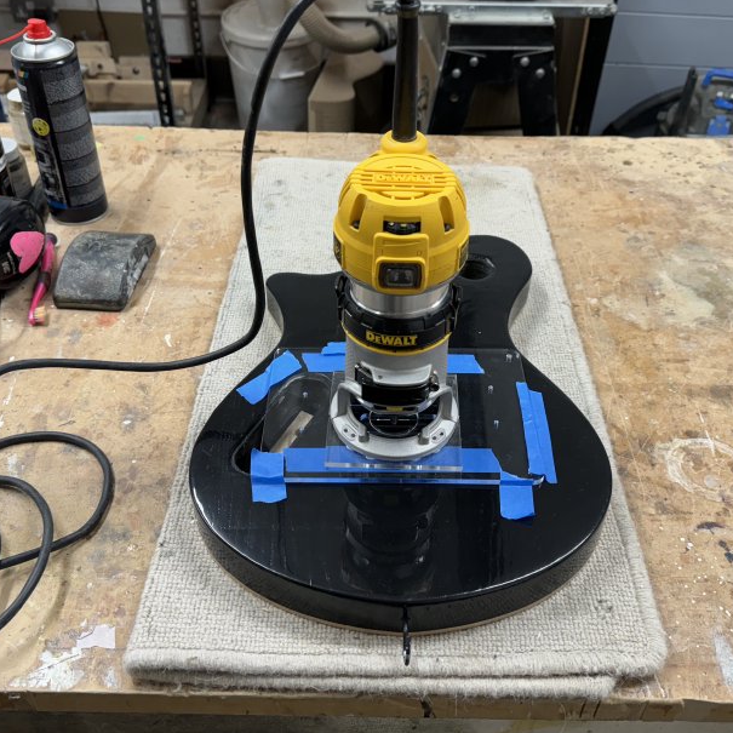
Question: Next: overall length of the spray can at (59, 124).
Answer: 21.1 centimeters

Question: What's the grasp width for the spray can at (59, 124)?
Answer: 5.9 centimeters

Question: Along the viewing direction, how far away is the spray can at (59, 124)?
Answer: 103.7 centimeters

